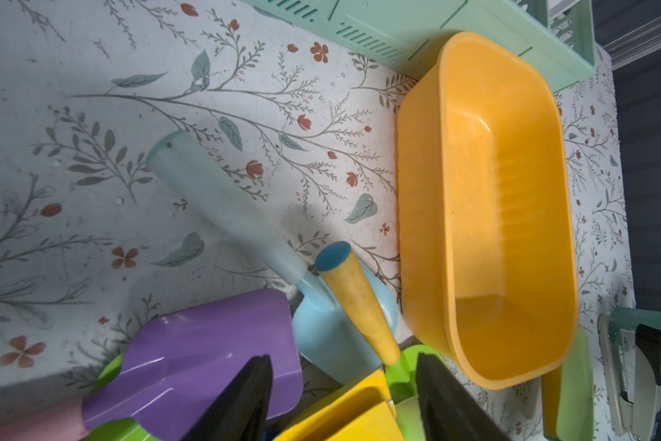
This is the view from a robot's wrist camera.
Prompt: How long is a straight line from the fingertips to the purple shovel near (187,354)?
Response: About 0.09 m

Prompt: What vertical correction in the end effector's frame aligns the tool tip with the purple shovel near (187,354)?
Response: Down 0.03 m

